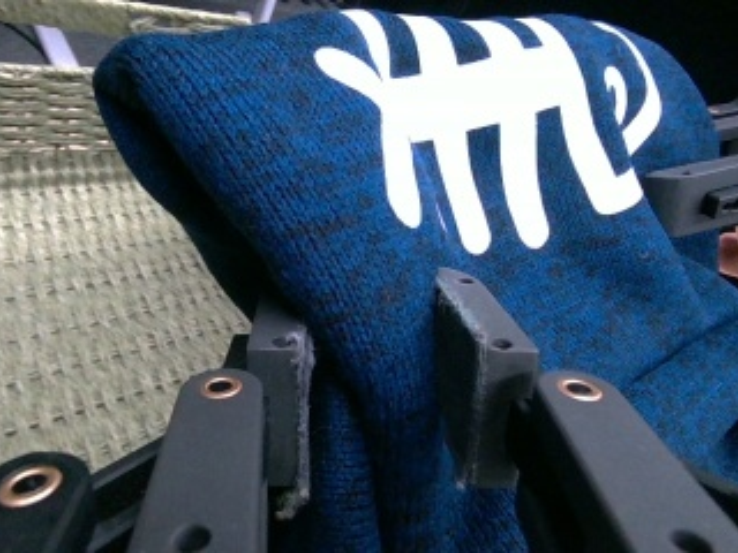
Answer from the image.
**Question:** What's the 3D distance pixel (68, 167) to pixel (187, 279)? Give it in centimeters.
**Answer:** ~12.0 centimeters

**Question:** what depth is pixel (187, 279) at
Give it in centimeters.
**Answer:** It's roughly 32.1 centimeters from the lens.

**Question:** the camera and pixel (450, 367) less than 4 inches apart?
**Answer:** yes

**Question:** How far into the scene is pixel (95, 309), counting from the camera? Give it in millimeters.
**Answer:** Its depth is about 279 millimeters.

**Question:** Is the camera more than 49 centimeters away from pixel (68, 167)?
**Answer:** no

